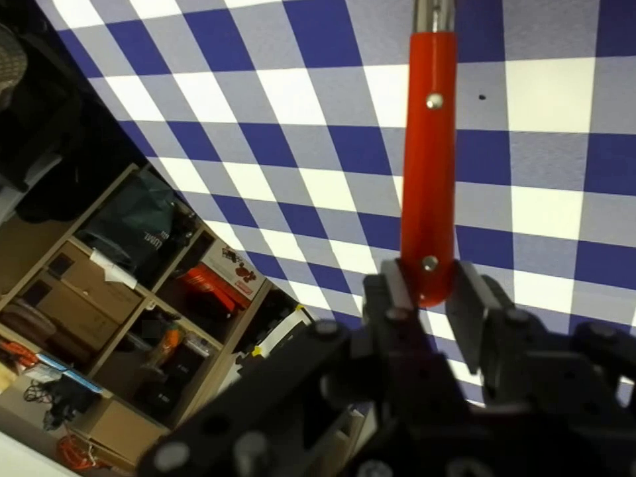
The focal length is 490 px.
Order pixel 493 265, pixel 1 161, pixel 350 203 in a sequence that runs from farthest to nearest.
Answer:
pixel 1 161, pixel 350 203, pixel 493 265

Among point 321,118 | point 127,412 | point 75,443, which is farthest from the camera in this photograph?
point 75,443

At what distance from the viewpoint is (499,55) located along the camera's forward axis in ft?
0.798

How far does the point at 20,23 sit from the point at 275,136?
1.153m

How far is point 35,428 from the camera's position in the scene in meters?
1.766

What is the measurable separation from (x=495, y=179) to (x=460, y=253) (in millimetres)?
86

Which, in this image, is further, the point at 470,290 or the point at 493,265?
the point at 493,265

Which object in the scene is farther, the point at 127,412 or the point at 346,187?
the point at 127,412

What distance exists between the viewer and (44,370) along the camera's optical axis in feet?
5.454

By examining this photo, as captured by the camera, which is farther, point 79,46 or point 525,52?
point 79,46

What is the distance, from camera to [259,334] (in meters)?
1.929

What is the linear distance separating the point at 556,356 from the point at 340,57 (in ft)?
0.769

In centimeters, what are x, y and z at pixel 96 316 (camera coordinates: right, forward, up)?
(-78.3, 175.3, -27.6)

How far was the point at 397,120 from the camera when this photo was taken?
1.005 ft

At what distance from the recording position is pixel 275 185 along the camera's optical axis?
1.391ft

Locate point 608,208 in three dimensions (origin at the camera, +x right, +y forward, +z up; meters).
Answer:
(0.172, 0.282, 0.018)

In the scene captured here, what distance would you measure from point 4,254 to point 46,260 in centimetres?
15.3

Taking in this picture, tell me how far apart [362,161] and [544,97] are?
133mm

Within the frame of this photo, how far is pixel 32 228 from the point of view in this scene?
1760 millimetres

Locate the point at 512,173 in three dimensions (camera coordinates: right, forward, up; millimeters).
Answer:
(120, 295, 40)

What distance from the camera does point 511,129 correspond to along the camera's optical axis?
272 mm

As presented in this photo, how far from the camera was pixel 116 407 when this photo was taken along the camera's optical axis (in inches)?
63.27

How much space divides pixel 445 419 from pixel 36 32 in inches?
56.63
